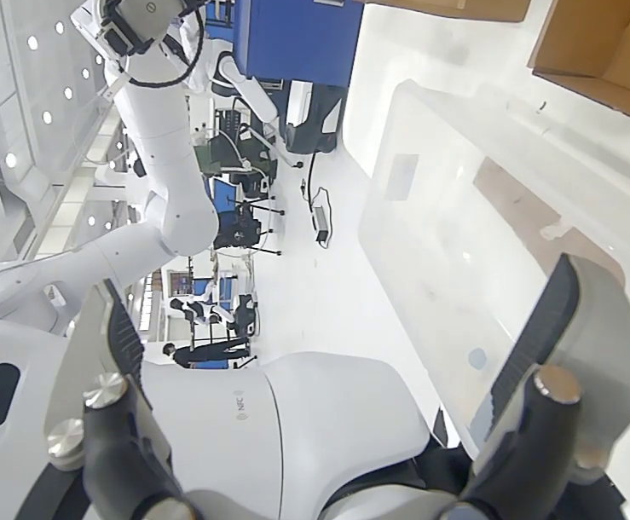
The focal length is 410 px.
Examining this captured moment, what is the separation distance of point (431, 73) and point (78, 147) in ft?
21.49

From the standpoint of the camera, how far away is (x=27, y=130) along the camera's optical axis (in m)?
4.95

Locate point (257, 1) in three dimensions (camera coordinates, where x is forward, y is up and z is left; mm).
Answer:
(1279, 839, 176)

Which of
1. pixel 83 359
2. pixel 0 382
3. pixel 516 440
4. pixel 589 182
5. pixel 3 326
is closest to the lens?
pixel 516 440

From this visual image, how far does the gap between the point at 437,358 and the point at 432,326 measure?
39 mm

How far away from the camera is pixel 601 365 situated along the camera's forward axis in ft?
0.26

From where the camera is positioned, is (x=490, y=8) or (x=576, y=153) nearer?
(x=576, y=153)

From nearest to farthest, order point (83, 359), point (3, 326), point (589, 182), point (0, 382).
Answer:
point (83, 359) < point (589, 182) < point (0, 382) < point (3, 326)

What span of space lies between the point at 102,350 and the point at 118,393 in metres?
0.02

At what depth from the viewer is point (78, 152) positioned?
5764 mm

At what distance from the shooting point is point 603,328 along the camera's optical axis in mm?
80

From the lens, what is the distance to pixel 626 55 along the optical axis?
0.27 m

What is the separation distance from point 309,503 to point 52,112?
264.93 inches

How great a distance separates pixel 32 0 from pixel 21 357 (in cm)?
641.3

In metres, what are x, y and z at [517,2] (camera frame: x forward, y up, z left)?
(0.365, 0.238, -0.189)

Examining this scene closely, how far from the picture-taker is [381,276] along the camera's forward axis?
0.44 m

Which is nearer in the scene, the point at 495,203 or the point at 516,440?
the point at 516,440

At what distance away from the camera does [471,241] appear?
44.1 cm

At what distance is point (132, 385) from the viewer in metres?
0.09

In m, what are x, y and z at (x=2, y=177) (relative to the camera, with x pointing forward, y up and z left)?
(4.650, 0.995, 3.706)

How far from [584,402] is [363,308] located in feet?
6.89

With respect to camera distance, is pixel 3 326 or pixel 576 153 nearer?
pixel 576 153

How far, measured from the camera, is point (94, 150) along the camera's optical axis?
19.034ft
